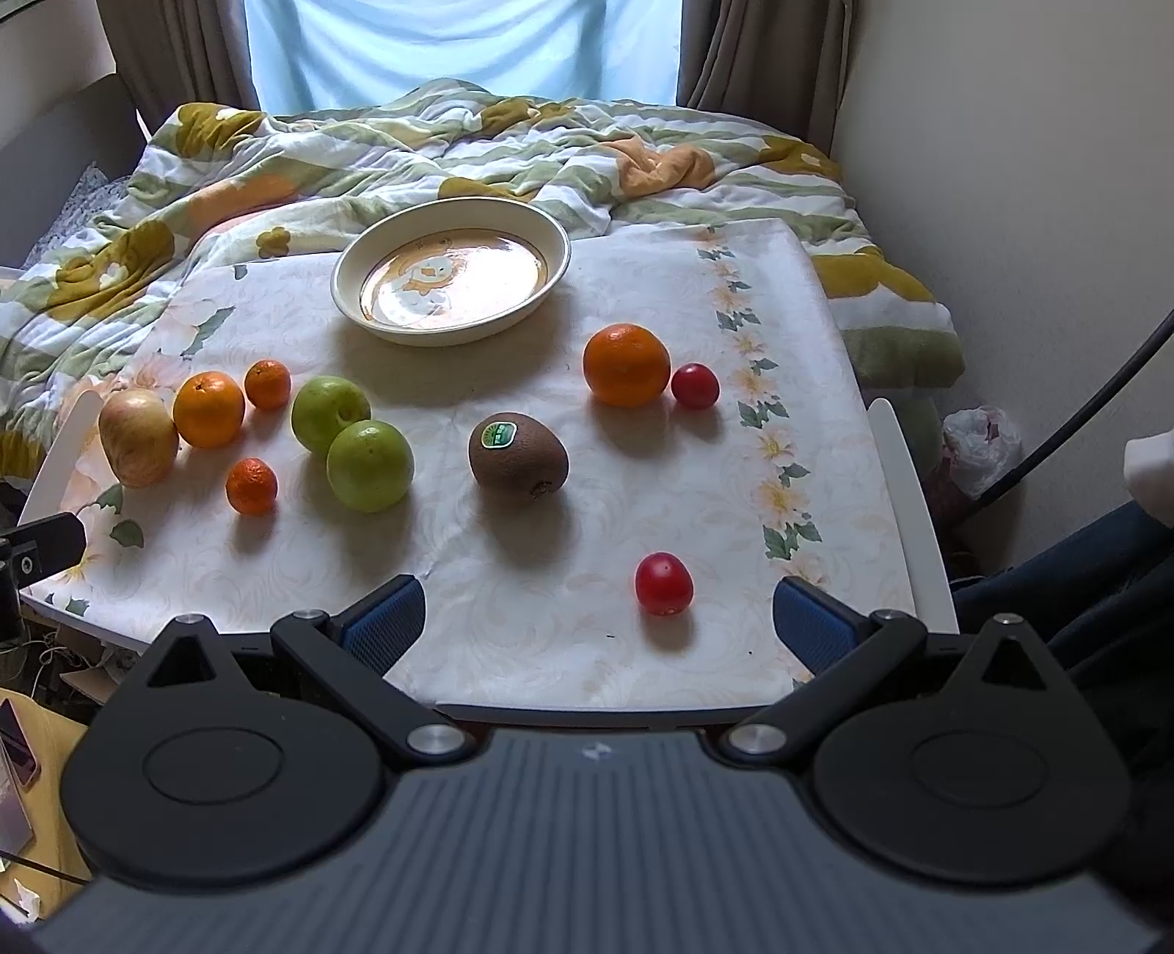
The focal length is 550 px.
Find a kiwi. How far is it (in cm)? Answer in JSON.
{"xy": [517, 459], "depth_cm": 29.0}
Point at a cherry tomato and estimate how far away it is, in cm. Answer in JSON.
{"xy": [663, 583], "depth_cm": 27.0}
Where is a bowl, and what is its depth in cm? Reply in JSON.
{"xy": [345, 294], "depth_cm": 39.1}
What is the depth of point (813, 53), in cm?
107.4
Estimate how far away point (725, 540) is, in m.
0.307
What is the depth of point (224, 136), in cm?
82.8
